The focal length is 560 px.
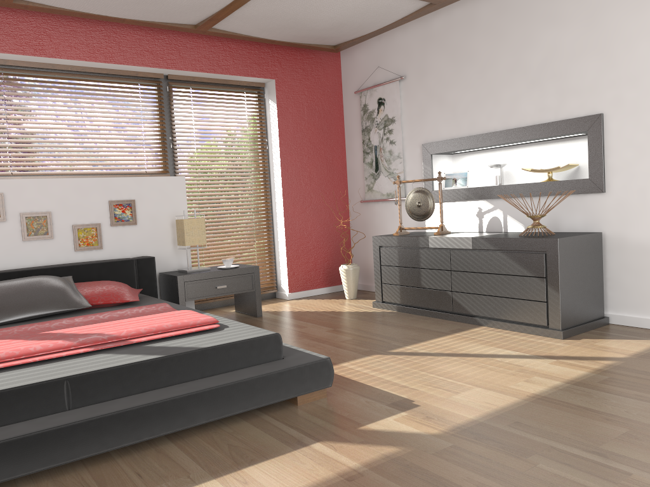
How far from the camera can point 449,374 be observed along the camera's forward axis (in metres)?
2.82

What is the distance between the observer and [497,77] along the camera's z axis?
4253 millimetres

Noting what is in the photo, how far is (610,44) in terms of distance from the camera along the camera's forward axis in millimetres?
3555

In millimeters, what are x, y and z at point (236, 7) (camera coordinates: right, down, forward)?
(-646, -1721, 4108)

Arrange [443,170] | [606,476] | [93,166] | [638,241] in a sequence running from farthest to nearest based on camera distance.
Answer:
[443,170], [93,166], [638,241], [606,476]

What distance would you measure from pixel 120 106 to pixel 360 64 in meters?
2.29

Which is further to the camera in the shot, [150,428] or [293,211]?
[293,211]

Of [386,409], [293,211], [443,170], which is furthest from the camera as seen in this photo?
[293,211]

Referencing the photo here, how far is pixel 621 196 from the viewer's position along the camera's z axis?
11.7 ft

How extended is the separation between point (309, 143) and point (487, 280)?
2486 mm

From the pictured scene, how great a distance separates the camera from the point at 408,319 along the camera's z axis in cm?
419

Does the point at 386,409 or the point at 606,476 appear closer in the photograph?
the point at 606,476

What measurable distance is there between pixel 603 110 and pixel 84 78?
12.7 ft

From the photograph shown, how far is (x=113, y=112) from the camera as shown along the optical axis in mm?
4629

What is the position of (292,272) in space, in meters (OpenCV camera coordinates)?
(-0.32, 0.28, 5.46)

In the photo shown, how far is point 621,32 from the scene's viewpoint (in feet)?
11.5

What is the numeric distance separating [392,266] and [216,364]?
7.87 ft

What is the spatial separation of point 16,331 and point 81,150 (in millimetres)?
2085

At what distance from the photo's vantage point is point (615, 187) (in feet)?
11.8

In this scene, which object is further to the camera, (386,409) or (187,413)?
(386,409)

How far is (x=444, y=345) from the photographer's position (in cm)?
338

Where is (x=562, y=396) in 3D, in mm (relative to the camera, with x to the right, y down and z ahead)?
(1024, 660, 2424)

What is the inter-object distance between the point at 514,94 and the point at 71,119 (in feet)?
11.2
